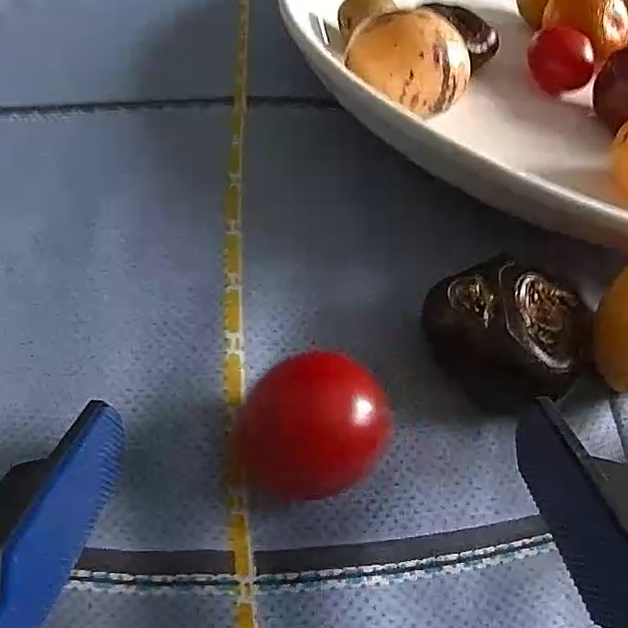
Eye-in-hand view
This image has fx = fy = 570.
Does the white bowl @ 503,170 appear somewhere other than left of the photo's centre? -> yes
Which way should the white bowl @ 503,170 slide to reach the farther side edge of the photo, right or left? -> left
